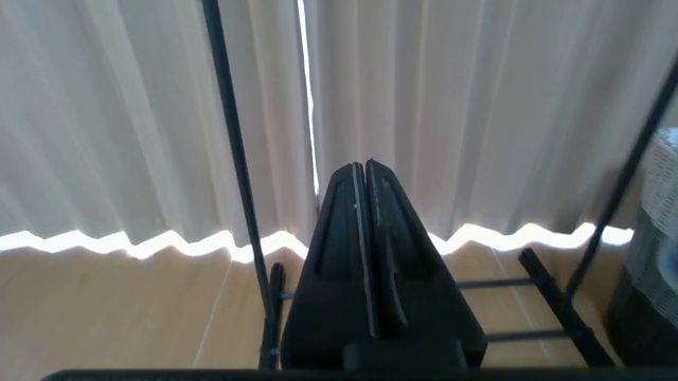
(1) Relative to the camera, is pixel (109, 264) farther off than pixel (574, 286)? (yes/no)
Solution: yes
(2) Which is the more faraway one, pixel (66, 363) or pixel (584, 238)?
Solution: pixel (584, 238)
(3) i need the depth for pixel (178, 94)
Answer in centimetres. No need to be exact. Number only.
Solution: 88
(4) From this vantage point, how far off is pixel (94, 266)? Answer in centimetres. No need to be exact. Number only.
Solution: 114
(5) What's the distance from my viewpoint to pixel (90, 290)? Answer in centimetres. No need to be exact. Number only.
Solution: 106
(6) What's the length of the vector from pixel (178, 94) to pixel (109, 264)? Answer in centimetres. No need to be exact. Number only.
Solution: 66
